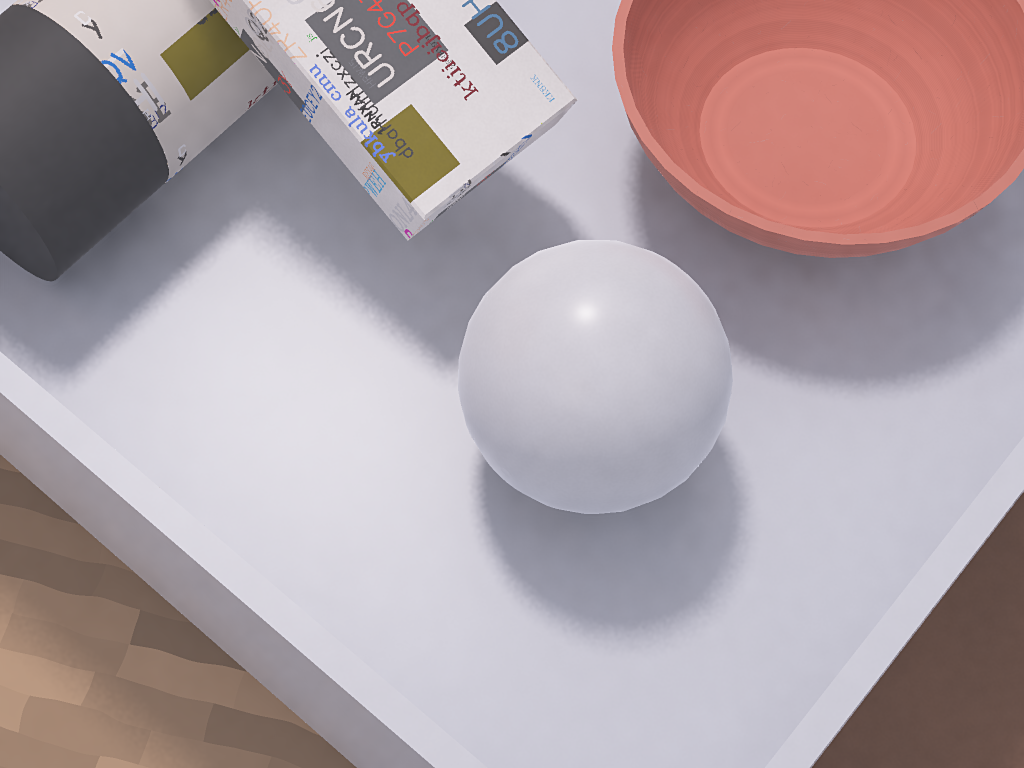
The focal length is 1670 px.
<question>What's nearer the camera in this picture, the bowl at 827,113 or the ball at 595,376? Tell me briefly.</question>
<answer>The ball.</answer>
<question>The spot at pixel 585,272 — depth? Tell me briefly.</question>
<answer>0.385 m, roughly.</answer>
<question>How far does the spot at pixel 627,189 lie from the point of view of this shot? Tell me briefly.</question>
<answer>Looks like 0.471 m.</answer>
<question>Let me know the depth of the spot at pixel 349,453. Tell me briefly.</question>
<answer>Close to 0.433 m.</answer>
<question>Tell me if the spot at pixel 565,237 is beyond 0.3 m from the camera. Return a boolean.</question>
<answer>True</answer>
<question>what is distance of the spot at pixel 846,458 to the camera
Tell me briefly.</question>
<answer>That's 0.435 m.</answer>
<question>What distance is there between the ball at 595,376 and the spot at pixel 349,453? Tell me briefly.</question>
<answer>My estimate is 0.087 m.</answer>
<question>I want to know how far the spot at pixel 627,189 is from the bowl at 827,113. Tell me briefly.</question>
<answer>It comes to 0.063 m.</answer>
